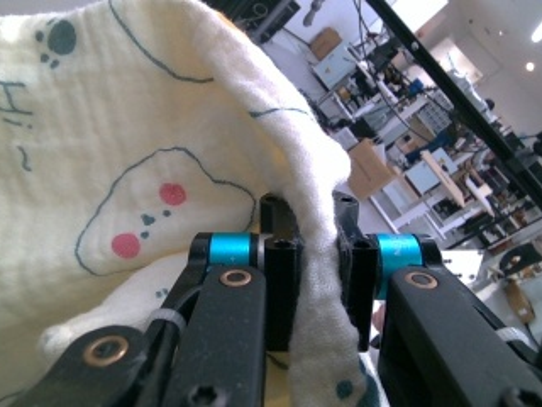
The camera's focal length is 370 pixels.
between point column 427, row 187 and point column 478, row 129 which is further from camera Answer: point column 427, row 187
between point column 500, row 27 and point column 453, row 292 which is further from camera Answer: point column 500, row 27
between point column 375, row 102 and point column 273, row 295 which is further from camera Answer: point column 375, row 102
Guess how far point column 349, row 128 is from the lens. Answer: 358 cm
